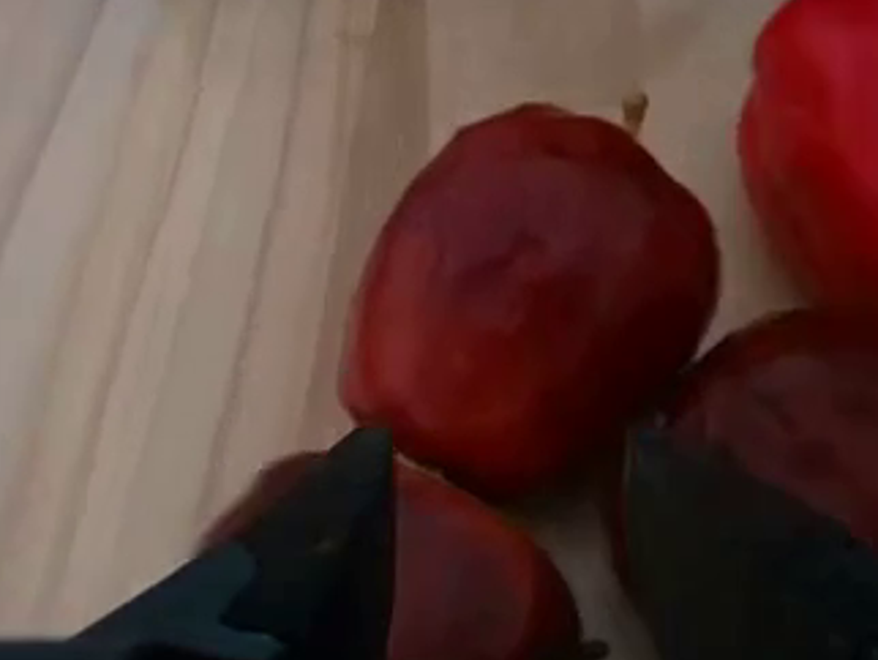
1. I need the distance from the fingertips to the maroon fruit near (530, 295). Answer in centimeters. Return JSON.
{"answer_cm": 6.1}
